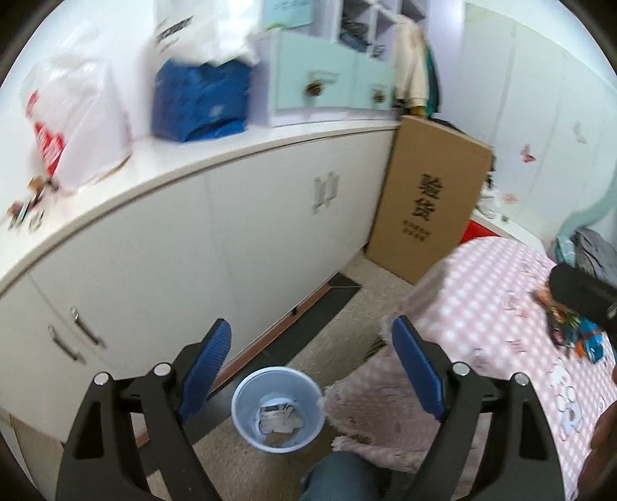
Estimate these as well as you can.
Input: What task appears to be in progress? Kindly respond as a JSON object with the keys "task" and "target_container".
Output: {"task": "handling items in or around a basin on the floor, possibly tidying or laundry", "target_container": "round light-coloured basin"}
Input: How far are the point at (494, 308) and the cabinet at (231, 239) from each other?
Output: Estimated: 52.6cm.
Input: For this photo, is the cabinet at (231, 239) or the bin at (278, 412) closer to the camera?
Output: The nearer one is the cabinet.
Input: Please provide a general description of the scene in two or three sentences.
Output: The photo shows an indoor room with white cabinets along the left side, bags resting on the countertop, and a tall cardboard box standing at the back. A surface covered in pink and white checkered fabric is on the right, with items lying on it. A round, light-coloured basin sits on the floor between the black and blue gripper jaws in the foreground.
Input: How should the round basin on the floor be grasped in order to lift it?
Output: By its rim, keeping it level.
